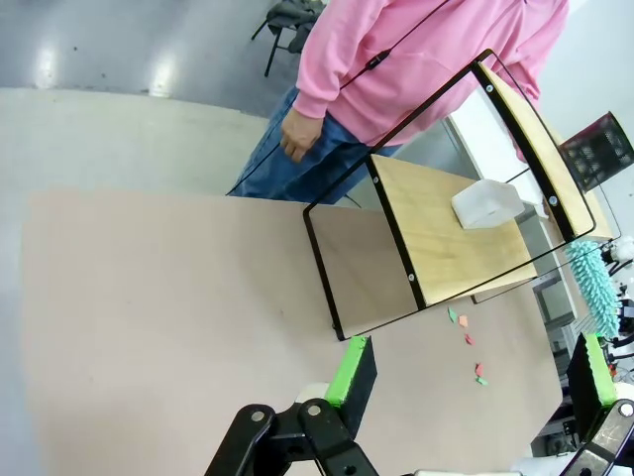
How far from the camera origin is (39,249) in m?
0.298

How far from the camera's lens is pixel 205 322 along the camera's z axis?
410 mm

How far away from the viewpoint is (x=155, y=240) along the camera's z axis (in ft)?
1.348

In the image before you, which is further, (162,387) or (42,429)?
(162,387)

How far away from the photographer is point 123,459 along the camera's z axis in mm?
266

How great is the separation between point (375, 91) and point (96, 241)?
51.5 centimetres

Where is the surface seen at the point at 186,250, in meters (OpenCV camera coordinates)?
(-0.178, -0.008, 0.439)

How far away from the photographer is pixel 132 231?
0.393 meters

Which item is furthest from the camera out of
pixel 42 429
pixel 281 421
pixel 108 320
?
pixel 108 320

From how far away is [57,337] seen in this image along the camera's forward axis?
0.903ft

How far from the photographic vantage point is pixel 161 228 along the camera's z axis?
1.398 feet

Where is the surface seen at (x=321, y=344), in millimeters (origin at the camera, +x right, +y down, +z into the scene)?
(-4, 134, 532)

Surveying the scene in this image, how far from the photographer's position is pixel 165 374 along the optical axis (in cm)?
34.4

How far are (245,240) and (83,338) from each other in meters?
0.276

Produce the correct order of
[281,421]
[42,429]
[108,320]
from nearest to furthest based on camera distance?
1. [281,421]
2. [42,429]
3. [108,320]

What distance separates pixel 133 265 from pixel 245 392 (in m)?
0.201

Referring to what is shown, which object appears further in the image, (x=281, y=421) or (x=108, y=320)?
(x=108, y=320)

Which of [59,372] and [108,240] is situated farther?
[108,240]

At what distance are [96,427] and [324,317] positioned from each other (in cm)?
37.4

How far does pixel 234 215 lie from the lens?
525 mm

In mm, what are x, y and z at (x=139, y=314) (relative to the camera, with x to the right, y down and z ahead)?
(-202, 64, 352)

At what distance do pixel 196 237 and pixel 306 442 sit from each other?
1.347 feet

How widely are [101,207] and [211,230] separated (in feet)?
0.517
